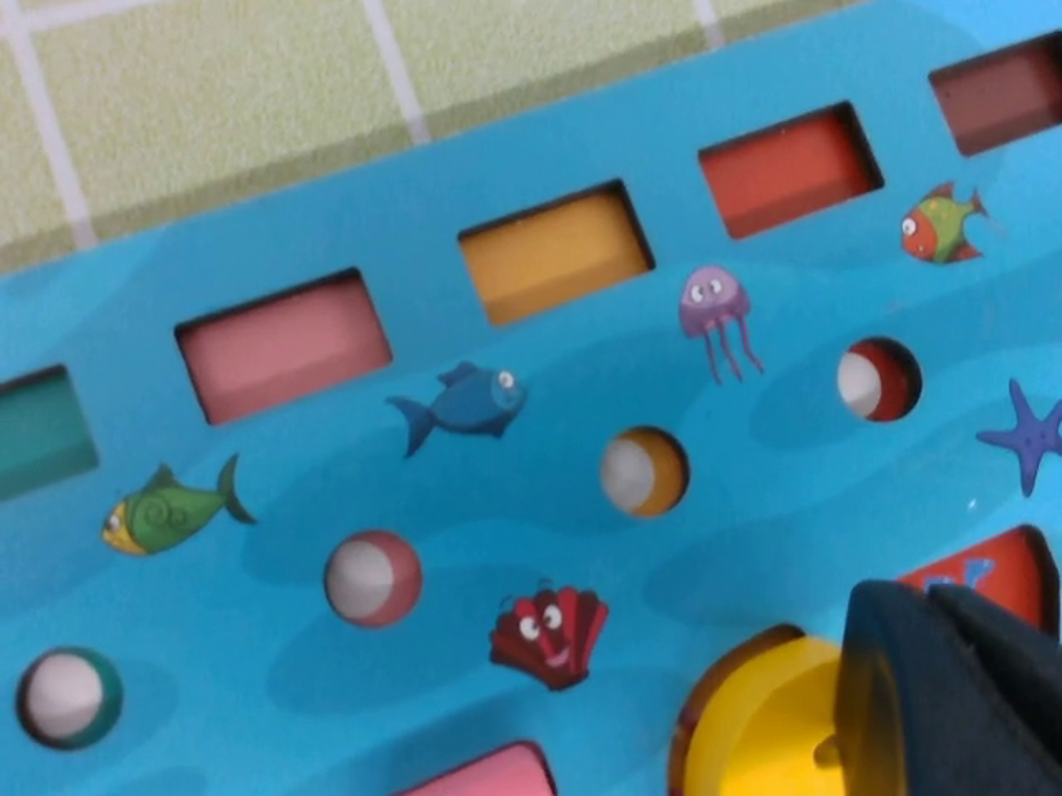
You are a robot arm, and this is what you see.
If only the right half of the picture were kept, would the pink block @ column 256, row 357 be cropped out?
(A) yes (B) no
(A)
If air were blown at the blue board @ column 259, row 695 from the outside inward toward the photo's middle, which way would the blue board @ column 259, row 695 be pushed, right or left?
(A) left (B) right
(B)
